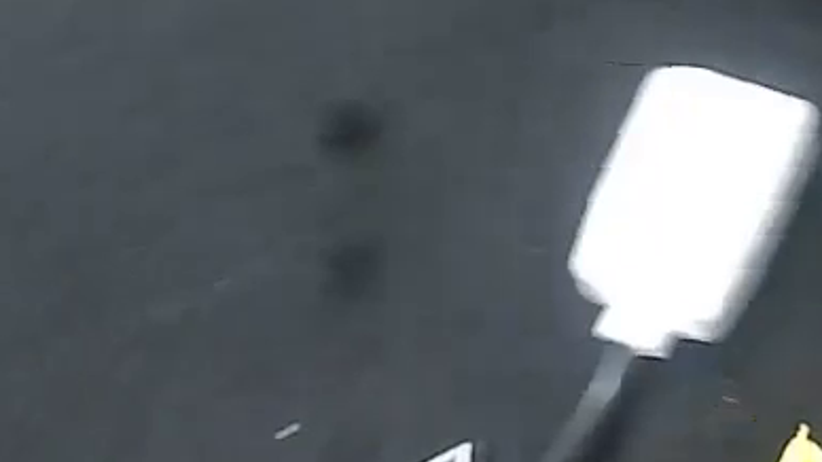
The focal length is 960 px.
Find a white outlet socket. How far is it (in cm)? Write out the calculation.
Location: (691, 210)
Opposite edges: (626, 346), (746, 81)
Span in pixels = √((746 − 626)² + (346 − 81)²) = 291 px
Actual span ≈ 5.6 cm
Depth = focal length × actual span ÷ span in pixels = 960 × 5.6 ÷ 291 = 18.5 cm
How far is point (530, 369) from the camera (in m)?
0.200
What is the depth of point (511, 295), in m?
0.206
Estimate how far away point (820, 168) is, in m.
0.198
